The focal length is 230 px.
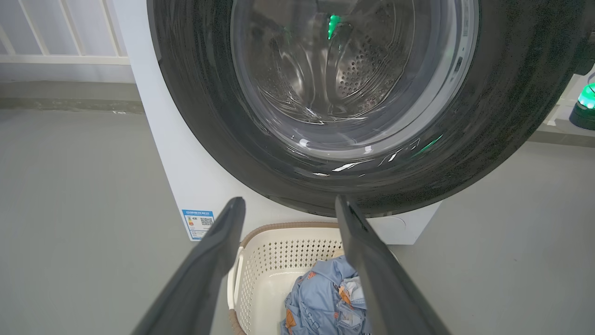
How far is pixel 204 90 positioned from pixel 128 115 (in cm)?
106.1

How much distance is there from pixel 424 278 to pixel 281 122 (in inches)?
20.13

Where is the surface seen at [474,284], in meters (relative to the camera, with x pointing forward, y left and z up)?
(0.552, -0.441, -0.297)

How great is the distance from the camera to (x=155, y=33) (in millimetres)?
282

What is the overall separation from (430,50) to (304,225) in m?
0.390

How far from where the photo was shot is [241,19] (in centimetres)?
30.9

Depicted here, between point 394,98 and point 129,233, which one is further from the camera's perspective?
point 129,233

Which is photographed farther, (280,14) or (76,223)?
(76,223)

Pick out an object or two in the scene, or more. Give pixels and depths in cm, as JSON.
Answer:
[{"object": "blue energy sticker", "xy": [198, 222], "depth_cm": 52.4}, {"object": "white railing", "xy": [60, 56], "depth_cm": 108.3}]

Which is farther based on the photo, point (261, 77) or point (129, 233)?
point (129, 233)

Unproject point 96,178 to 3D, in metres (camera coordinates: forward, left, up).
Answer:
(0.751, 0.661, -0.050)

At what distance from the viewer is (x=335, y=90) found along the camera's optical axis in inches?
16.10

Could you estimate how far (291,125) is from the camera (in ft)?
1.364

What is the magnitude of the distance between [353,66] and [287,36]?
0.120m

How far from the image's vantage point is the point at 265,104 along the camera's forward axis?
15.21 inches

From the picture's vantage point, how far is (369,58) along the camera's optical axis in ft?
1.235

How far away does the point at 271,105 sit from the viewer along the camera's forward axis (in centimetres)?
39.2

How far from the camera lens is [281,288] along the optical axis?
1.699ft
